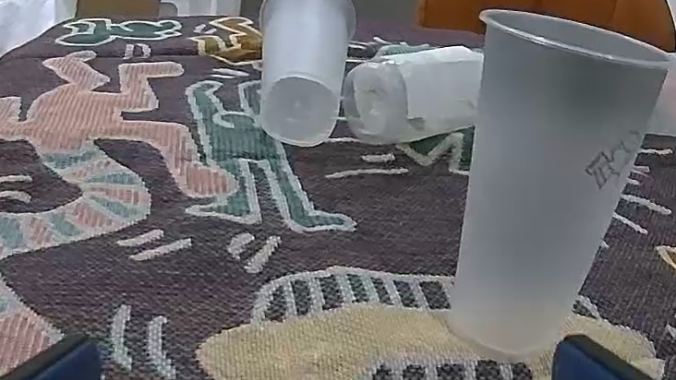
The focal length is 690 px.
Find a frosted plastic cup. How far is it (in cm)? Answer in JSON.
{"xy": [570, 92], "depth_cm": 23.4}
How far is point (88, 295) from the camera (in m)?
0.297
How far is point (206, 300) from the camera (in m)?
0.313
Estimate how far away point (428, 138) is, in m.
0.482
